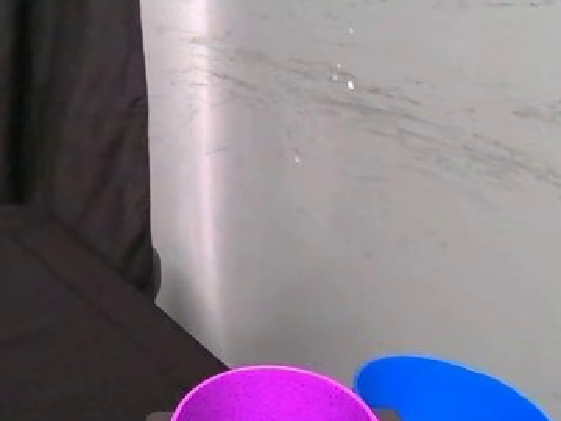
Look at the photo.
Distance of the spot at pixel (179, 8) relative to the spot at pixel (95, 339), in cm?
Looks like 56.1 centimetres.

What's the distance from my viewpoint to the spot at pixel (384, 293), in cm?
Approximately 73.3 centimetres.

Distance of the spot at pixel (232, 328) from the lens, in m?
Maybe 1.051 metres.

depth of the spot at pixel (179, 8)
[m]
0.909 metres.

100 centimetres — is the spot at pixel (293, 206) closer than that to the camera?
Yes.

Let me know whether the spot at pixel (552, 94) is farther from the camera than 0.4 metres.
Yes.

